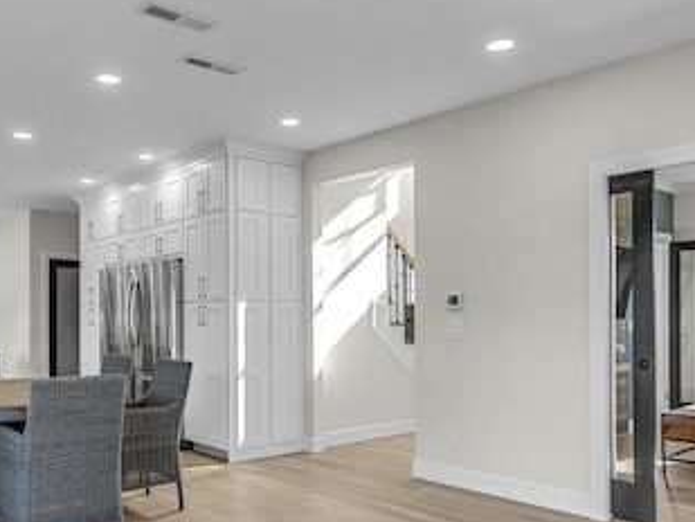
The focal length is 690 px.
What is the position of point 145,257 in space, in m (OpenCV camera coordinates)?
(-2.04, -0.03, 6.75)

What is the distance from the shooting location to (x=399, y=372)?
7.24 metres

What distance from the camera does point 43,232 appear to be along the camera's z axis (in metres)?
8.74

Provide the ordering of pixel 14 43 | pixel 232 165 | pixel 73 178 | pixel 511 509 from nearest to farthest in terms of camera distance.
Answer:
pixel 14 43
pixel 511 509
pixel 232 165
pixel 73 178

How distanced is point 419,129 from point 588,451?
2620mm

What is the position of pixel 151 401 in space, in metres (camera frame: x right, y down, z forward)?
(-1.34, 0.96, 4.50)

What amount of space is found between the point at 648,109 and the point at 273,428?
12.1ft

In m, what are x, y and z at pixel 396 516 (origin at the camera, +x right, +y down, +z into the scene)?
(0.30, 1.58, 4.17)

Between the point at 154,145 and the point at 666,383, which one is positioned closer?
the point at 154,145

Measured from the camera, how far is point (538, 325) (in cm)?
462

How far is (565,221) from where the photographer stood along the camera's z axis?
15.0ft

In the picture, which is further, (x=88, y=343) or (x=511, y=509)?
(x=88, y=343)

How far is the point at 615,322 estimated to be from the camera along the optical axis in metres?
4.34

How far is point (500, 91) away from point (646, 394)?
7.00ft

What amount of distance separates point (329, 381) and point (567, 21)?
3.72 m

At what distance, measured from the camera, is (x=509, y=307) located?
479cm

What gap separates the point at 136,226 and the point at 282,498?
11.8 ft

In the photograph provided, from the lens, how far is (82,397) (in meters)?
3.07

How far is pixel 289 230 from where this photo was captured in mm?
6291

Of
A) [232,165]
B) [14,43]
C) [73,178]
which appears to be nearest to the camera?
[14,43]

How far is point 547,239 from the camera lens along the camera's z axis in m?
4.64

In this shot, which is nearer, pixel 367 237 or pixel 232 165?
pixel 232 165

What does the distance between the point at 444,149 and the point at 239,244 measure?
1.84 metres
